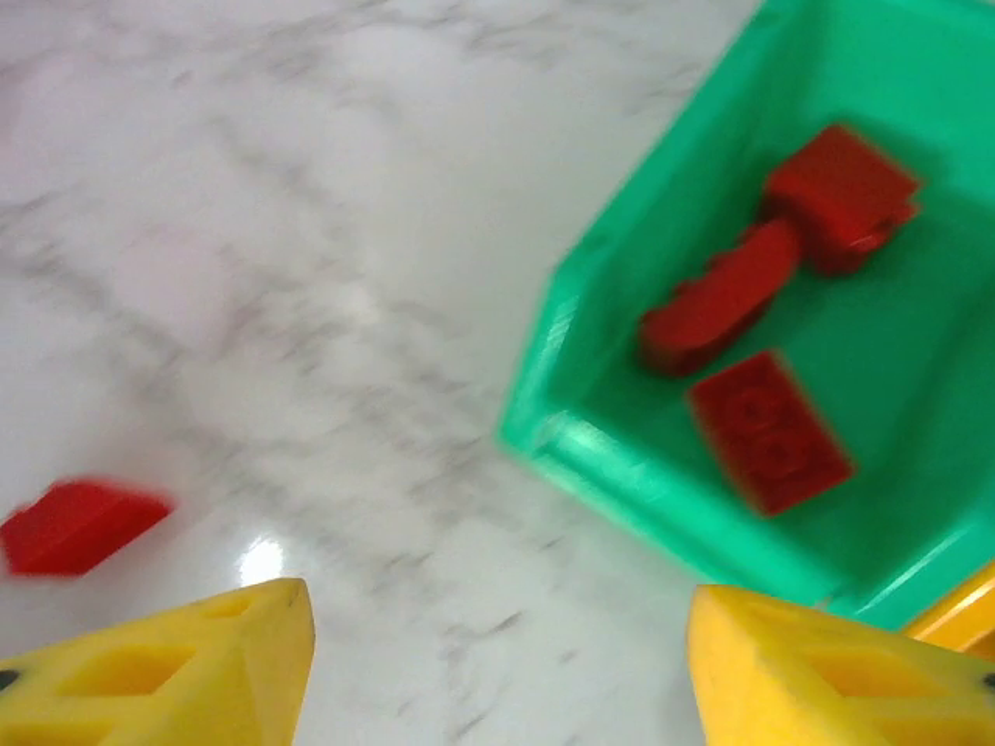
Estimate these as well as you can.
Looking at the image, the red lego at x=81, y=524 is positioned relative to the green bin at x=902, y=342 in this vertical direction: down.
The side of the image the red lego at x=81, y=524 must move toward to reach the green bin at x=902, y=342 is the right.
